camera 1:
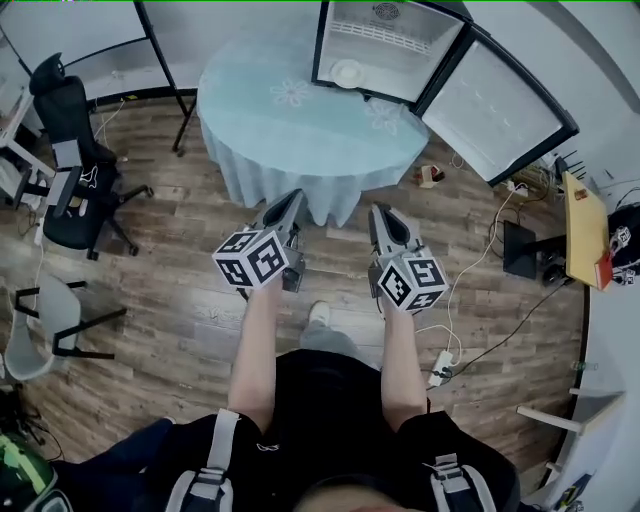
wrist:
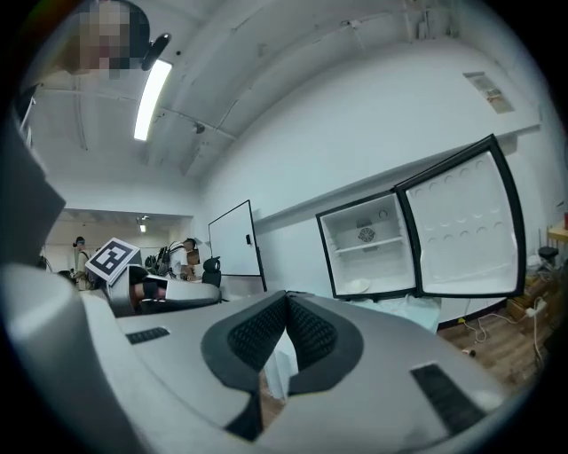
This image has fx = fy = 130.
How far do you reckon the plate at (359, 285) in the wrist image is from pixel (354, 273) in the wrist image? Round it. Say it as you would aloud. fourteen centimetres
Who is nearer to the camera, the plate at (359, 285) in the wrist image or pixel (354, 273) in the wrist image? the plate at (359, 285) in the wrist image
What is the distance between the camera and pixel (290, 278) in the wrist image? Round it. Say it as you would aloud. one hundred fifty-six centimetres
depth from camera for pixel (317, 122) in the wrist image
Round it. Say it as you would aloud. one hundred twenty-two centimetres
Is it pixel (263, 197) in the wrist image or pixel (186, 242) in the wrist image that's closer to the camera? pixel (263, 197) in the wrist image
